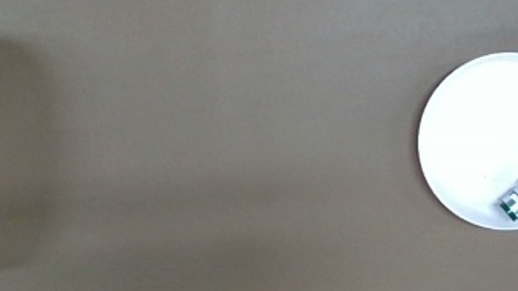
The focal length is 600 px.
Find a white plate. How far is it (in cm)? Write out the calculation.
Pixel: (508, 113)
Edges: (508, 53), (508, 228)
Size in pixels = 228 - 53 = 175 px
True size ≈ 18.3 cm
Depth = focal length * true size / size in pixels = 600 * 18.3 / 175 = 62.7 cm
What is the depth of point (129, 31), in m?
0.640
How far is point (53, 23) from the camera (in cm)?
64.3
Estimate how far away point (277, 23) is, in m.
0.635
